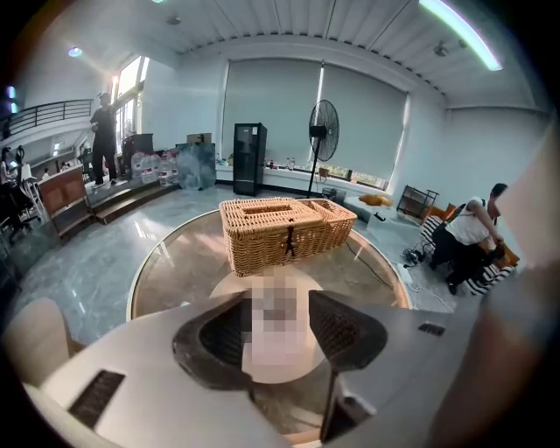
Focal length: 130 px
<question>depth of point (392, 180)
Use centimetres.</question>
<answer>226cm</answer>
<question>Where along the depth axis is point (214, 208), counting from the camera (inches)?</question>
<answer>62in</answer>
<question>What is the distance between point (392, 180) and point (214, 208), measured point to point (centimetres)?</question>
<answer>339cm</answer>
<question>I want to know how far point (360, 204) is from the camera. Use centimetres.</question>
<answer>183cm</answer>
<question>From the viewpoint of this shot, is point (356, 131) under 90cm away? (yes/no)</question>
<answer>no</answer>
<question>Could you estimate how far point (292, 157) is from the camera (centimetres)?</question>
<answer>243cm</answer>
